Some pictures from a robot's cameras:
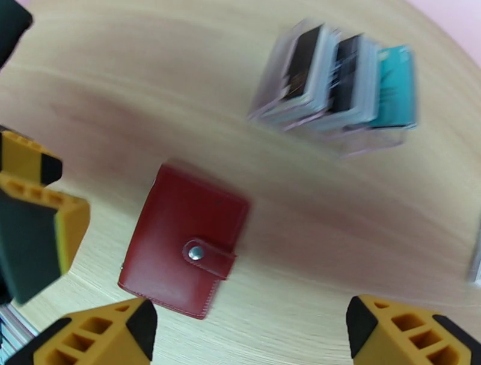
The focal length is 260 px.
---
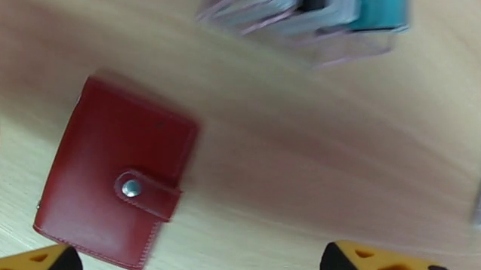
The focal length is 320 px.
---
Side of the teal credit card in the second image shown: right.
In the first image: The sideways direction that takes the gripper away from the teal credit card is left.
